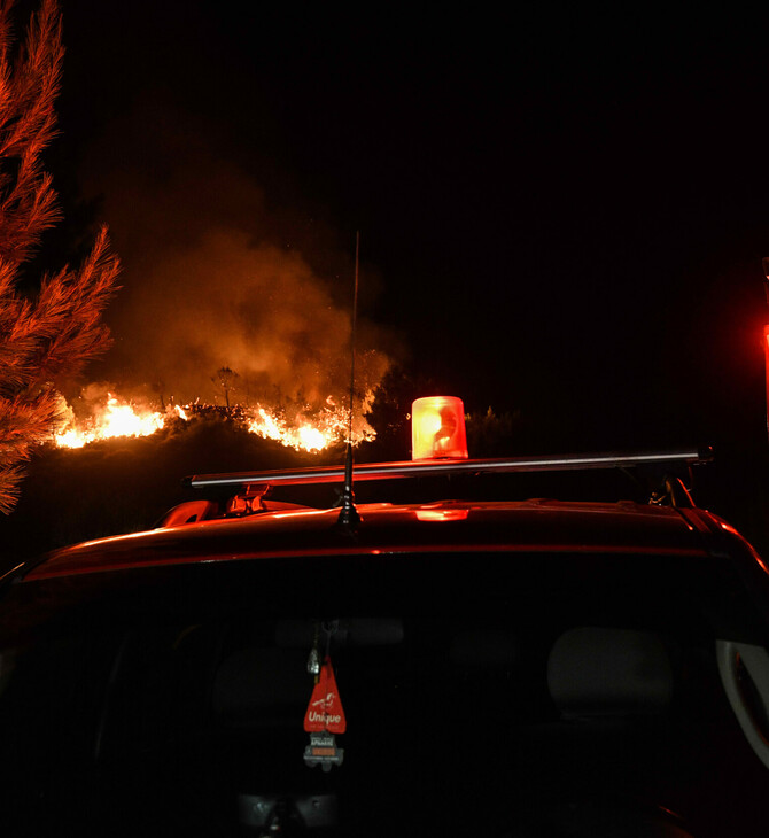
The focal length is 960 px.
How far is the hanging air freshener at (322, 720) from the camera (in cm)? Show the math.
Endpoints: (326, 656), (324, 771)
Physical size ≈ 21.8 cm
Apparent size = √((326 - 324)² + (771 - 656)²) = 115 px
Depth = focal length × physical size / apparent size = 960 × 21.8 / 115 = 182.0 cm
